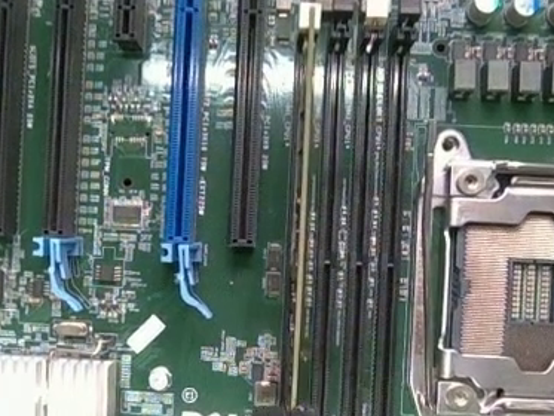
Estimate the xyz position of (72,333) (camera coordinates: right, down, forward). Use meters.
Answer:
(-0.069, 0.042, 0.191)

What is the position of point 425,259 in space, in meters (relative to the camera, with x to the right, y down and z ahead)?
(0.049, 0.017, 0.195)

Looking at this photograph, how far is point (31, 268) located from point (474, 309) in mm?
149

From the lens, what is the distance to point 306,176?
0.193 m

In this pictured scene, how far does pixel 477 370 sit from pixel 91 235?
0.135m

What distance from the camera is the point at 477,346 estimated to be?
0.192 metres

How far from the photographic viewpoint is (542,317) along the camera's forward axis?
0.194m

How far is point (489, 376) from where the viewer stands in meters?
0.189

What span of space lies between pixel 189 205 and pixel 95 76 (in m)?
0.057

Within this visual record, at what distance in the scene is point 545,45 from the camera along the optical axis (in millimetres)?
201

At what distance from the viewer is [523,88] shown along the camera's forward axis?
0.193 m

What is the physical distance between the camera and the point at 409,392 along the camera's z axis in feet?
0.633

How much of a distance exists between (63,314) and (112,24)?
0.100 metres

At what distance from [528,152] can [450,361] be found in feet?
0.242

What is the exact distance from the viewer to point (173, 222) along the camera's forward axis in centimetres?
18.6

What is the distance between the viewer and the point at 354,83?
19.8 cm

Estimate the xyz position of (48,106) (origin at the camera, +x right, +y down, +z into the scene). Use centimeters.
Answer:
(-7.7, -3.4, 19.4)

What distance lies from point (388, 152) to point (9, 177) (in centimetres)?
12.5
